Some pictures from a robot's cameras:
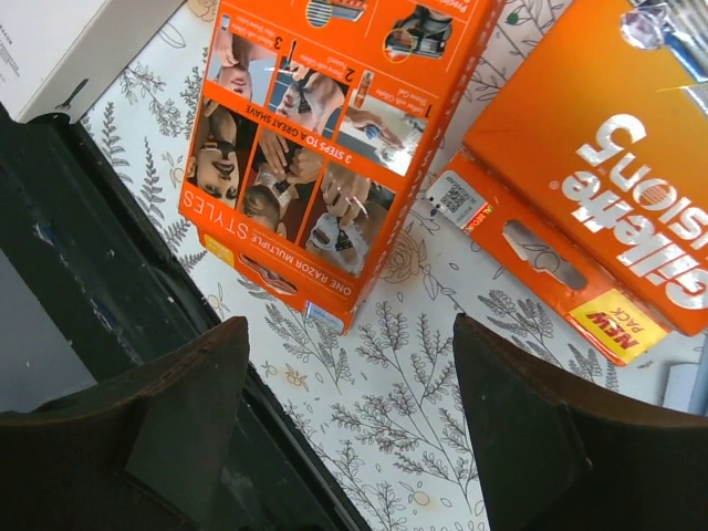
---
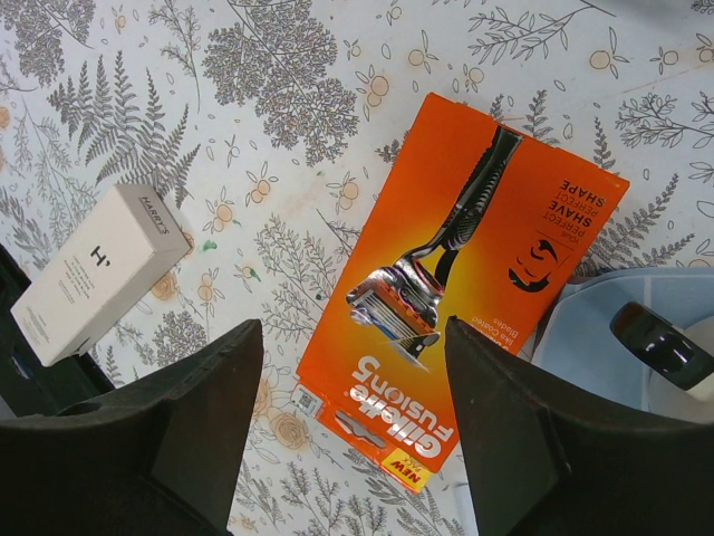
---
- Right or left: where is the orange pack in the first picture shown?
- right
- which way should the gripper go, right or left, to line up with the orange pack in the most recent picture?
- right
